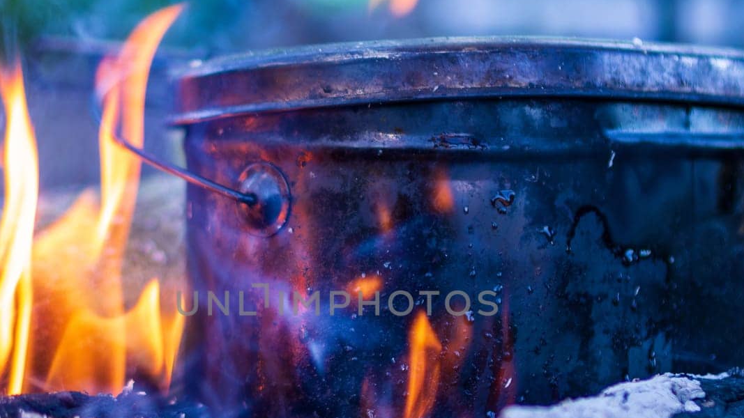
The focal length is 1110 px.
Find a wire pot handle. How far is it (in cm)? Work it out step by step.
Location: (248, 194)
Opposite edges: (92, 111), (288, 212)
Size in the image = √((288 - 92)² + (212 - 111)²) = 220 px
Real size ≈ 7.5 cm
Distance from the camera = focal length × real size / size in the image = 1110 × 7.5 / 220 = 37.8 cm
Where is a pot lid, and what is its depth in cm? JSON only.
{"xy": [484, 76], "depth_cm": 34.6}
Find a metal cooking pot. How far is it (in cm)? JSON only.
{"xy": [473, 212], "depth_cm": 35.4}
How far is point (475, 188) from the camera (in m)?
0.353
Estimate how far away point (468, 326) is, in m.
0.357
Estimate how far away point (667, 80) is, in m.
0.359
